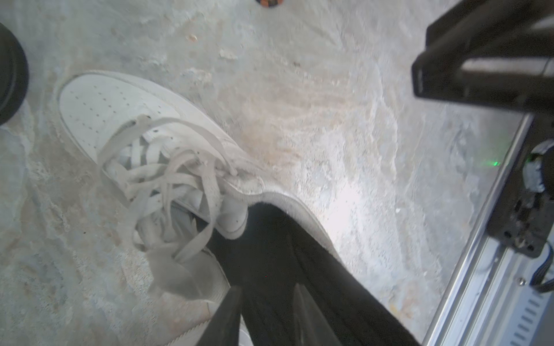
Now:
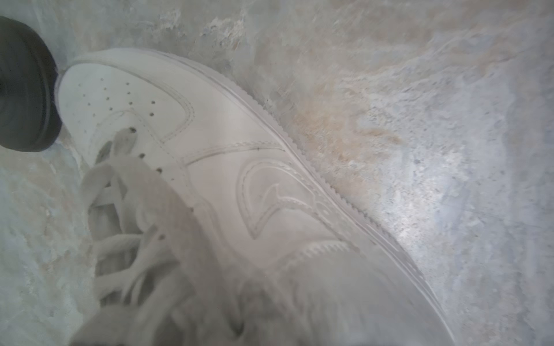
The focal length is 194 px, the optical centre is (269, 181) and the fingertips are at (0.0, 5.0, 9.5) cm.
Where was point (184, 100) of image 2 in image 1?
[178, 109]
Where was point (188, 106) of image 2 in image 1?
[182, 113]
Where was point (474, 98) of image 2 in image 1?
[330, 138]
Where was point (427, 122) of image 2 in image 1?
[311, 148]
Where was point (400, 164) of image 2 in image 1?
[300, 169]
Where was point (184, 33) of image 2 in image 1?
[167, 70]
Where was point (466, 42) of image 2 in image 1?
[325, 112]
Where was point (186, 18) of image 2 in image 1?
[171, 61]
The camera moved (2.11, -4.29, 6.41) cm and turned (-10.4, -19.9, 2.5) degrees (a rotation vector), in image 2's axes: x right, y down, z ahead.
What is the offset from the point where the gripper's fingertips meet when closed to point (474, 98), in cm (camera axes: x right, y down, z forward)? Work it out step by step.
Match in image 1: (330, 138)
Lens distortion: small
With the camera's turn undone = (330, 138) rotated by (10.4, 19.9, -2.5) degrees = (422, 80)
Shift in x = 422 - 474 = -52 px
Pixels from centre = 422 - 269 = 153 px
Depth = (focal length · move right - pixels from centre · move ahead) / shift = (194 · 2.11 - 153 · 6.41) / (-52) = (409.34 - 980.73) / (-52) = -571.39 / (-52) = 11.0 cm
Right of the camera ≈ 11.7 cm
Down from the camera ≈ -4.5 cm
From the fingertips = (right, down, depth) - fingertips = (11.7, -4.5, 11.0) - (0.0, 5.0, 9.5) = (11.7, -9.5, 1.5) cm
Would closing now pinch that exact spot? no
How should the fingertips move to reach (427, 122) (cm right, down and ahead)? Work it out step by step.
Match in image 1: (311, 148)
Lens distortion: small
With the camera's turn undone = (311, 148) rotated by (10.4, 19.9, -2.5) degrees = (393, 97)
Shift in x = 393 - 427 = -34 px
Pixels from centre = 393 - 269 = 124 px
Depth = (focal length · move right - pixels from centre · move ahead) / shift = (194 · 2.11 - 124 · 6.41) / (-34) = (409.34 - 794.84) / (-34) = -385.5 / (-34) = 11.3 cm
Right of the camera ≈ 9.3 cm
Down from the camera ≈ -3.3 cm
From the fingertips = (right, down, depth) - fingertips = (9.3, -3.3, 11.3) - (0.0, 5.0, 9.5) = (9.3, -8.3, 1.8) cm
Would closing now pinch that exact spot? no
